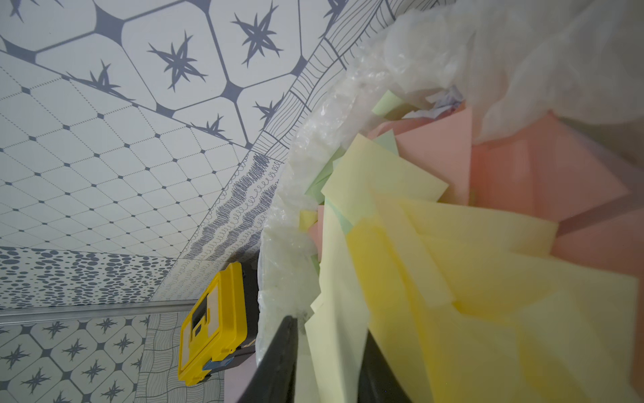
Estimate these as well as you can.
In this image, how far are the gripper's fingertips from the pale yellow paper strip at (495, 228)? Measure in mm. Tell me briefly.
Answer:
78mm.
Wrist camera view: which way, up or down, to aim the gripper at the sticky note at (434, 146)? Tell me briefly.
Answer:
Up, in the camera frame.
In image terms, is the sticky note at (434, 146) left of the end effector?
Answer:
no
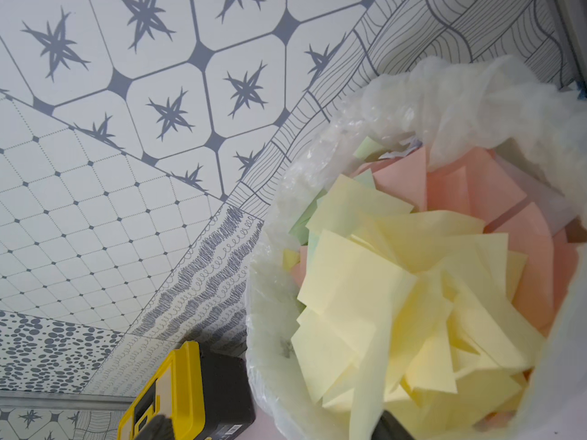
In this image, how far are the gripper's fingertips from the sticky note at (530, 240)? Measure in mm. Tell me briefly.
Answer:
151mm.
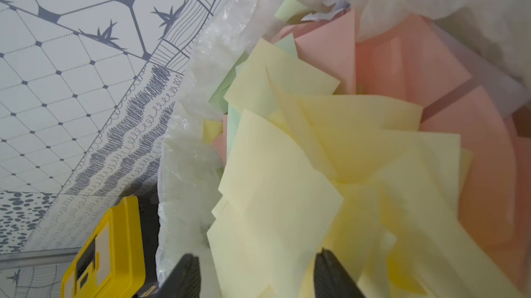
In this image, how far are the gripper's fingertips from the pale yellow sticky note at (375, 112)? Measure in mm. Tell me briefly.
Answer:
76mm.
